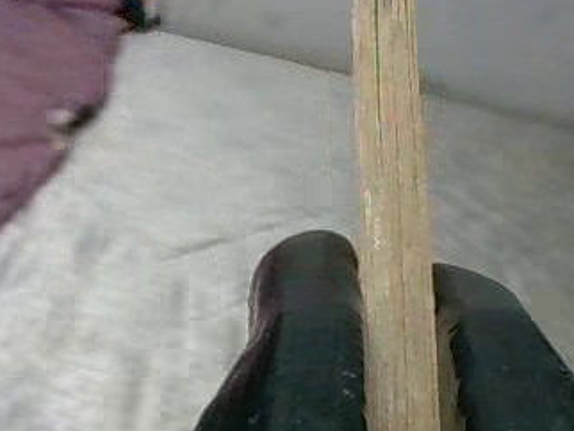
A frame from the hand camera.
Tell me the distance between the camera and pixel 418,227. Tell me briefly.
Approximately 8.2 cm.

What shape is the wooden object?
long, straight and narrow

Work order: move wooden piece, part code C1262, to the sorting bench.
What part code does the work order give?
C1262

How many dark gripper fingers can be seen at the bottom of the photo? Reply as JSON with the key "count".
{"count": 2}

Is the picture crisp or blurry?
somewhat blurry

